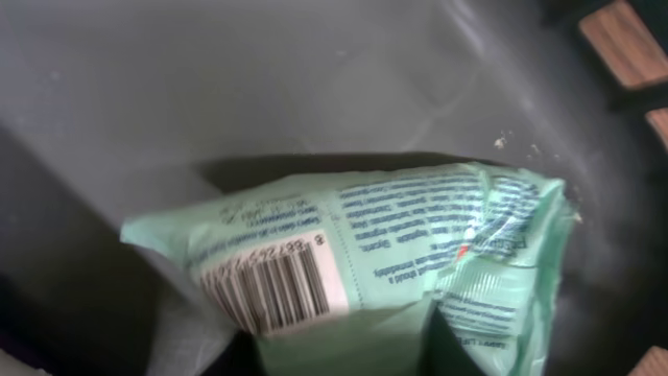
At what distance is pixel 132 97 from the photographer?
0.107 metres

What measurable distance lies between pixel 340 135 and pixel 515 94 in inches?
2.61

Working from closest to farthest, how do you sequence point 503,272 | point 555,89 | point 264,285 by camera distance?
point 264,285 < point 503,272 < point 555,89

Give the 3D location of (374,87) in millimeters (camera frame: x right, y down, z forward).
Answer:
(14, -36, 119)

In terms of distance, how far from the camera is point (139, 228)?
3.21 inches

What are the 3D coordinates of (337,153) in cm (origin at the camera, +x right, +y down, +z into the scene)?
(0.1, -1.3, 11.7)

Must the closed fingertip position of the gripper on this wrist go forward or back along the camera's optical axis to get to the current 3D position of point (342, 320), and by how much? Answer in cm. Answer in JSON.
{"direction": "back", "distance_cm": 2.2}

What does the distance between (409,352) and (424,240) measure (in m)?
0.026

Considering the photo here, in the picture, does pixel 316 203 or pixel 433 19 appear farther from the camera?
pixel 433 19

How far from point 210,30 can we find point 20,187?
7.6 cm

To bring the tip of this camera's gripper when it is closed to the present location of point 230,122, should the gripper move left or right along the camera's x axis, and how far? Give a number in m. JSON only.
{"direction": "left", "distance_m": 0.034}

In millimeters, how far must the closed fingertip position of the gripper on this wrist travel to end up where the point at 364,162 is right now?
50

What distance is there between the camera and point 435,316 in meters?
0.083

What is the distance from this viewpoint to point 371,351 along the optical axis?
7.6cm

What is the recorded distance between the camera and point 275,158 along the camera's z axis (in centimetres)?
11.4

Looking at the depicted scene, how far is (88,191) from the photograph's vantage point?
0.105 metres

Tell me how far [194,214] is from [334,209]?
0.033 meters

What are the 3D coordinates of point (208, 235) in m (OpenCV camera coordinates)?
(-0.028, 0.010, 0.076)

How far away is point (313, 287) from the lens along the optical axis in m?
0.072

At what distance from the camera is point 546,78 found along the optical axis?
4.67 inches

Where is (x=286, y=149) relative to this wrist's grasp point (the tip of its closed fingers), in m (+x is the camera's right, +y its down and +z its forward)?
(-0.016, -0.047, 0.019)

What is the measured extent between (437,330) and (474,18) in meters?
0.106

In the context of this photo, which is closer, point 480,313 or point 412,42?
point 480,313

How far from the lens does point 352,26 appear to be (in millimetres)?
117

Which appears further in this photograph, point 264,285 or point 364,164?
point 364,164

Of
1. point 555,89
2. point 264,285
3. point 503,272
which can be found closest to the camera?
point 264,285

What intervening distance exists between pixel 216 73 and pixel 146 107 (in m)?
0.025
